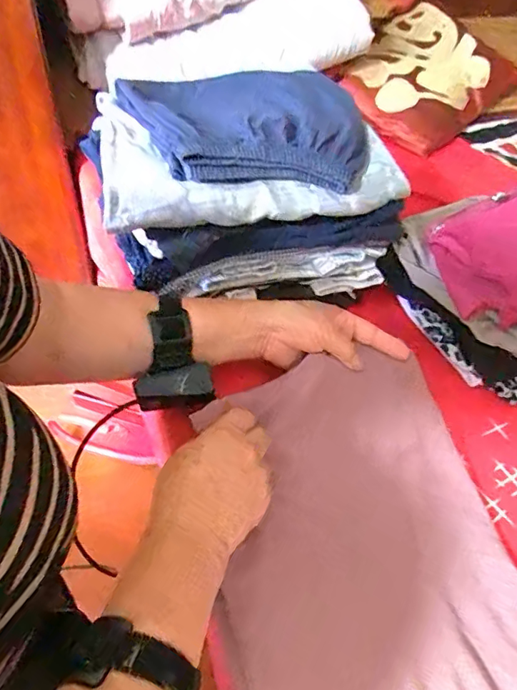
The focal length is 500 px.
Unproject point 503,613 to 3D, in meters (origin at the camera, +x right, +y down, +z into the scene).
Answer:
(0.185, 0.203, 0.379)

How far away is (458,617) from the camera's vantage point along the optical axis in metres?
0.377

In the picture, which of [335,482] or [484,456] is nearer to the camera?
[335,482]

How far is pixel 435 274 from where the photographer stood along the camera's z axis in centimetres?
54.2

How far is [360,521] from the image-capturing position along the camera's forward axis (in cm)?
42.2

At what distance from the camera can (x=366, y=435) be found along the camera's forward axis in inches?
18.19

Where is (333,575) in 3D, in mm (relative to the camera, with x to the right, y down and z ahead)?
(59, 183, 399)

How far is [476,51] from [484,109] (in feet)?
0.399

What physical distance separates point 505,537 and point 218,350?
301 millimetres

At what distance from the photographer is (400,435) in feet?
1.525

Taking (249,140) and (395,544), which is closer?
(395,544)

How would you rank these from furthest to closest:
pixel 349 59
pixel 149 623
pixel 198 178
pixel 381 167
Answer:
1. pixel 349 59
2. pixel 381 167
3. pixel 198 178
4. pixel 149 623

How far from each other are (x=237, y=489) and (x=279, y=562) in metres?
0.089

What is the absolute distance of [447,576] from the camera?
1.296 feet

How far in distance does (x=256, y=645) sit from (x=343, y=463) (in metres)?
0.160

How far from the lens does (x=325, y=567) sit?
1.319 feet

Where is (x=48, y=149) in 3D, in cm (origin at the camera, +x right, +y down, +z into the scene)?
(-29.3, -27.3, 70.1)

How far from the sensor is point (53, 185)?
0.732m

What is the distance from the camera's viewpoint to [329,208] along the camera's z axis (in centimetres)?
49.7

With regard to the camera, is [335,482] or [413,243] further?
[413,243]

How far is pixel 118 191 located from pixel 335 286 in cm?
27.0

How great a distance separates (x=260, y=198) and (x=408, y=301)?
0.233m

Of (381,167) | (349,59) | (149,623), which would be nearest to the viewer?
(149,623)
